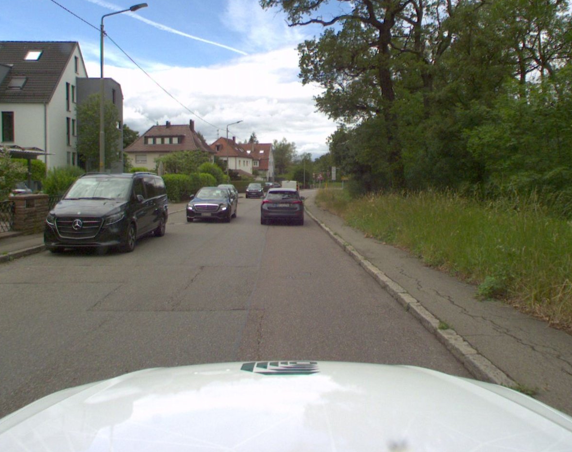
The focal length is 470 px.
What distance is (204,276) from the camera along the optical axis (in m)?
8.00

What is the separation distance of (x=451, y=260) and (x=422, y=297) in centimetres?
246

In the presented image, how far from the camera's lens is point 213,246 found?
11.7 metres

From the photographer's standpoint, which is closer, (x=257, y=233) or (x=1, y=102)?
(x=257, y=233)

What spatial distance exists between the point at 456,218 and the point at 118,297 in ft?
19.7

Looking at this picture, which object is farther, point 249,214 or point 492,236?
point 249,214

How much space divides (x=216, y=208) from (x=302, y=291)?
12217mm

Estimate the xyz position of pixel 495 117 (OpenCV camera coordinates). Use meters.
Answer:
(7.45, -3.84, 16.61)

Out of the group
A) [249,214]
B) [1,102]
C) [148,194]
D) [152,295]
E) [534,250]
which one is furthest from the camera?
[1,102]

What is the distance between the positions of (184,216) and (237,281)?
48.5ft

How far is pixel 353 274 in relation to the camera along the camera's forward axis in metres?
8.54

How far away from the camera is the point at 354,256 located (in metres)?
10.2

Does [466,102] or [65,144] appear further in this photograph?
[65,144]

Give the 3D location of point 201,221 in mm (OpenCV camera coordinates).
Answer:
(-3497, -197, 19161)

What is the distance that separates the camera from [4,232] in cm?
1234

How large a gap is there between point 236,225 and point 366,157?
12127 mm

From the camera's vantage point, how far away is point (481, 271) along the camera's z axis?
23.9 ft

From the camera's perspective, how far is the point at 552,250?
5773mm

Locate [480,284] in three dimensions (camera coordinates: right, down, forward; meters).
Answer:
(2.67, 0.77, 6.61)

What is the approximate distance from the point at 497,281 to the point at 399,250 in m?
4.39

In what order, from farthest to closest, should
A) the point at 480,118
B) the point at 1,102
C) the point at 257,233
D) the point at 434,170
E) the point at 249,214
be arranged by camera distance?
the point at 1,102
the point at 249,214
the point at 434,170
the point at 480,118
the point at 257,233

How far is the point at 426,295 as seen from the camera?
630 centimetres

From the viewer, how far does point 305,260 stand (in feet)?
32.2
